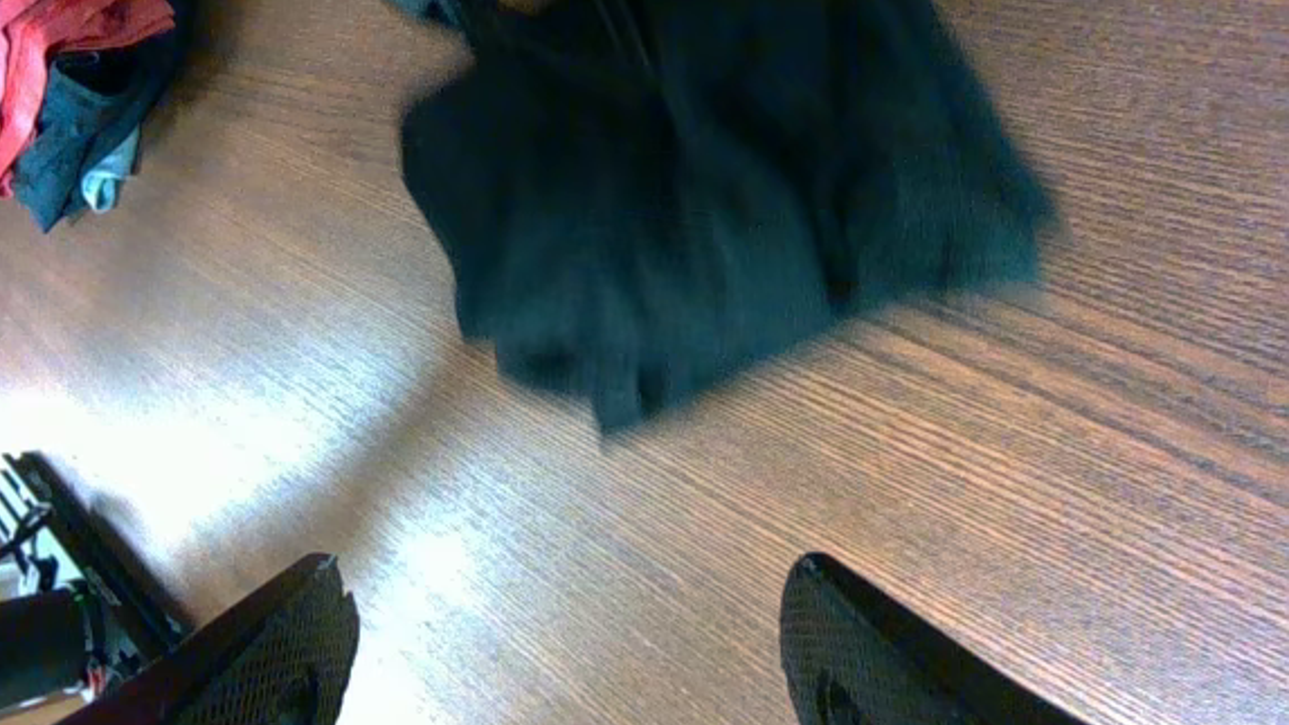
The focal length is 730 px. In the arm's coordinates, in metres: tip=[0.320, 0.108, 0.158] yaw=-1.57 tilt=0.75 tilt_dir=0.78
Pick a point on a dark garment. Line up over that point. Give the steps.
Dark garment: at (675, 215)
Spot straight below the gripper: (848, 469)
Offset right in the image: about -0.055 m
Offset up in the image: about 0.087 m
Image right, in the arm's axes = (cos(yaw), sin(yaw)) = (cos(-1.57), sin(-1.57)) = (0.001, -1.000)
Image up, in the arm's axes = (-sin(yaw), cos(yaw)) = (1.000, 0.001)
Move = offset right * image right + offset up * image up = -0.055 * (0.001, -1.000) + 0.087 * (1.000, 0.001) = (0.087, 0.055) m
Goal = tip + move = (0.320, 0.108) + (0.087, 0.055) = (0.407, 0.163) m
Distance to move = sqrt(0.087^2 + 0.055^2) = 0.103 m
Lined up before the move (within 0.02 m)? 0.103 >= 0.02, so no
